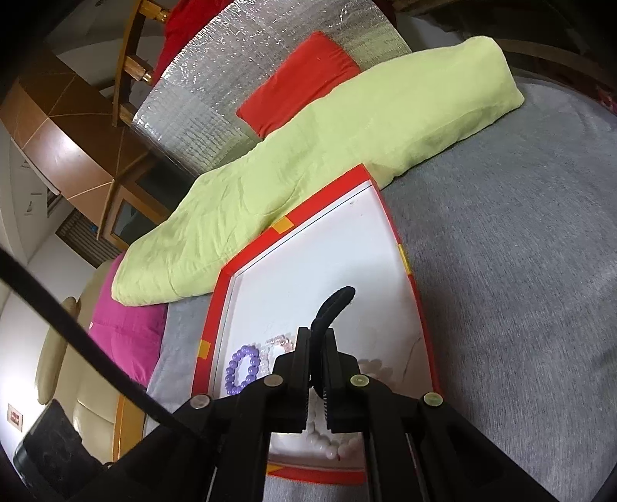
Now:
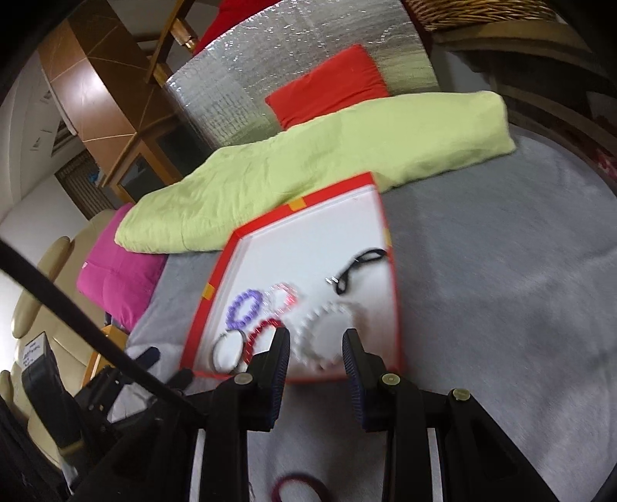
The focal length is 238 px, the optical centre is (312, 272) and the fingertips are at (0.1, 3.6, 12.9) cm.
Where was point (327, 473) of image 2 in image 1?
out of view
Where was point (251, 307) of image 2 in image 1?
[248, 370]
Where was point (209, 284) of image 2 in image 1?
[203, 340]
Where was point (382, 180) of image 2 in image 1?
[380, 172]
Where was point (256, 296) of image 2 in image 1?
[253, 353]
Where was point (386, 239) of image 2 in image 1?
[401, 253]
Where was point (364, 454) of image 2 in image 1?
out of view
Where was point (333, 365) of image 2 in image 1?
[353, 451]
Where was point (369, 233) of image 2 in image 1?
[376, 243]
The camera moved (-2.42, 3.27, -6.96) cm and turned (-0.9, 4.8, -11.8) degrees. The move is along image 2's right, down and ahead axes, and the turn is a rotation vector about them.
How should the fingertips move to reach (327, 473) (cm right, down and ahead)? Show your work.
Match in image 1: out of view, so can't triangulate
Estimated depth ≈ 13.4 cm
Right of the camera ≈ 1.2 cm
Down from the camera ≈ 15.5 cm
Offset = (right, down, depth) − fingertips = (1.2, 15.5, 13.4) − (0.1, 3.6, 12.9) = (1.1, 11.9, 0.5) cm
If I closed now, would that point be between the fingertips? no
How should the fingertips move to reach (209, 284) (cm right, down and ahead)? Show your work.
Match in image 1: (203, 340)
Lens distortion: too large to triangulate
Estimated depth ≈ 34.4 cm
Right of the camera ≈ -16.0 cm
Down from the camera ≈ 2.0 cm
Offset = (right, down, depth) − fingertips = (-16.0, 2.0, 34.4) − (0.1, 3.6, 12.9) = (-16.1, -1.6, 21.5) cm
If I closed now, would that point be between the fingertips? no
